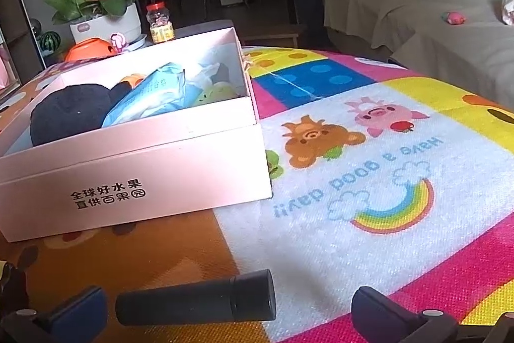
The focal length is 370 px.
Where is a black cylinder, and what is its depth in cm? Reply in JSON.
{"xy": [196, 302], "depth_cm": 15.8}
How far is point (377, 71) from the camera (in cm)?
35.2
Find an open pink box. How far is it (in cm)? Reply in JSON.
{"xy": [123, 181], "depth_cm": 21.8}
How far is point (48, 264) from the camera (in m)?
0.223
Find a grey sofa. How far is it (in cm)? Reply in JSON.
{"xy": [499, 62], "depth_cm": 55.1}
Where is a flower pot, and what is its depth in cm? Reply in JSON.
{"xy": [102, 15], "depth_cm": 110.7}
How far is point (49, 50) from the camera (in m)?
2.693
